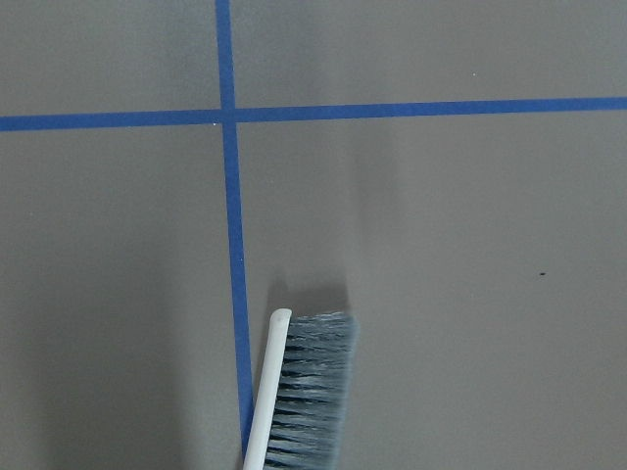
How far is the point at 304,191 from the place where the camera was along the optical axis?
32.6cm

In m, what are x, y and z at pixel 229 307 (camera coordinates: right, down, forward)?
(-0.059, 0.052, 0.317)

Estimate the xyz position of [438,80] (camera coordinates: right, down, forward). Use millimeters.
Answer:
(93, -115, 342)

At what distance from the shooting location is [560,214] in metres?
0.35

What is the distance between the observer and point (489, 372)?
1.110 ft

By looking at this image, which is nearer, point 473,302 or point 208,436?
point 208,436

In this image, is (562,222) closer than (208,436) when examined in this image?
No

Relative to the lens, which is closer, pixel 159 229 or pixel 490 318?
pixel 159 229

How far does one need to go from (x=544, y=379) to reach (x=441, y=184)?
0.17 m

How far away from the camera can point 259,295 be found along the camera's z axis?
32.0 cm

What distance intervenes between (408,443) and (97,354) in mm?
227

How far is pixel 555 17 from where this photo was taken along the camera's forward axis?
35.6 centimetres

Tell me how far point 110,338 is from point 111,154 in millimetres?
125

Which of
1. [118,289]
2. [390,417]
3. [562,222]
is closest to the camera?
[118,289]

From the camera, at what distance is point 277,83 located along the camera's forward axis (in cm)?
32.7

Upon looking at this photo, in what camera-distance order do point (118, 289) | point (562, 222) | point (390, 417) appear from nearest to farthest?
1. point (118, 289)
2. point (390, 417)
3. point (562, 222)

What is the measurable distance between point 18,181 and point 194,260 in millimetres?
128

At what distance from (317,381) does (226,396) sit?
2.52 inches

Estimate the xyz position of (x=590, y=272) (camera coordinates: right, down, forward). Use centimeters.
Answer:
(21.4, 3.0, 35.1)

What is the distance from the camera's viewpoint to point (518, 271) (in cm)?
34.4

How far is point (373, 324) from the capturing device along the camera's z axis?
1.080ft

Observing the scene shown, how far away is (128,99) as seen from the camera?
313 mm

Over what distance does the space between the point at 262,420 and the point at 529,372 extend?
0.20 metres
